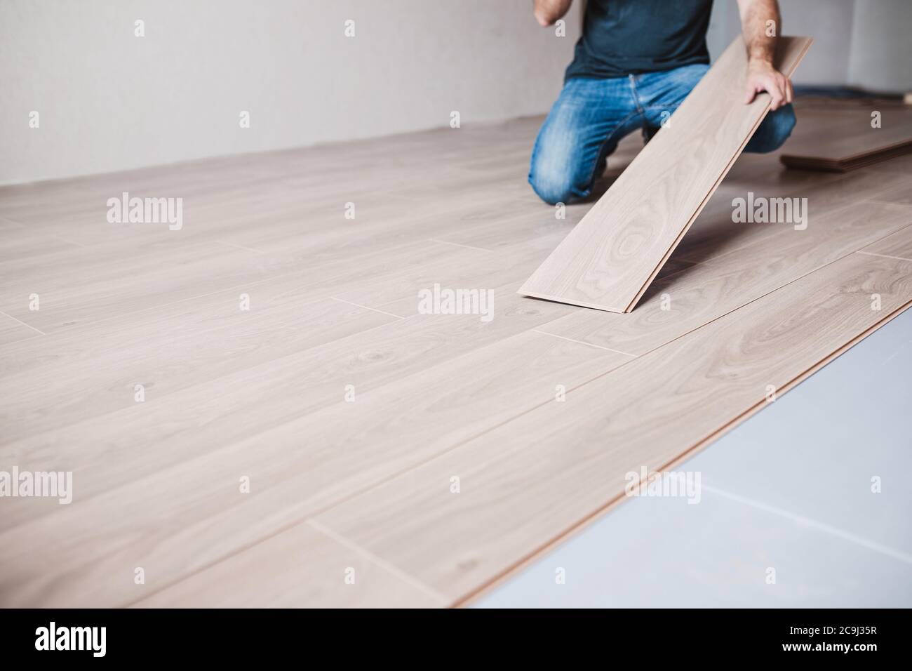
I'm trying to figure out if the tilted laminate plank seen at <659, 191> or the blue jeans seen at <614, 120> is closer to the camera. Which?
tilted laminate plank
